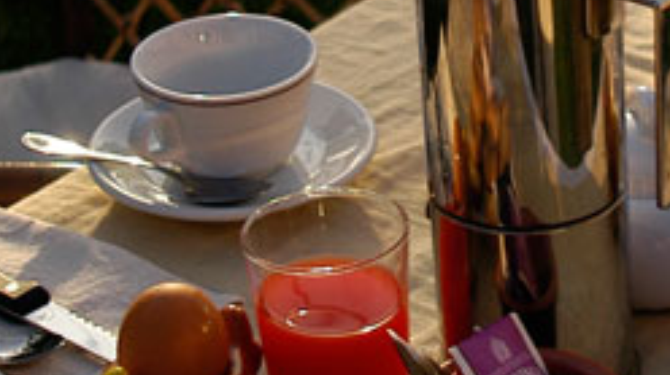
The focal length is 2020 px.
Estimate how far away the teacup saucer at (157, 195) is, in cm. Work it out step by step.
Edge pixels: (88, 171), (376, 140)
Physical span parallel to the image plane ≈ 20.7 cm
Apparent span = √((376 - 88)² + (171 - 140)²) = 290 px
Depth = focal length × physical span / apparent span = 2020 × 20.7 / 290 = 144.2 cm
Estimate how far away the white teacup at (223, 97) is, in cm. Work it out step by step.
Edge pixels: (130, 69), (316, 69)
Physical span parallel to the image plane ≈ 13.2 cm
Apparent span = 316 - 130 = 186 px
Depth = focal length × physical span / apparent span = 2020 × 13.2 / 186 = 143.4 cm
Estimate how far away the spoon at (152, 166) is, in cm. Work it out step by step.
Edge pixels: (21, 141), (258, 192)
Physical span parallel to the image plane ≈ 17.0 cm
Apparent span = √((258 - 21)² + (192 - 141)²) = 242 px
Depth = focal length × physical span / apparent span = 2020 × 17.0 / 242 = 141.9 cm
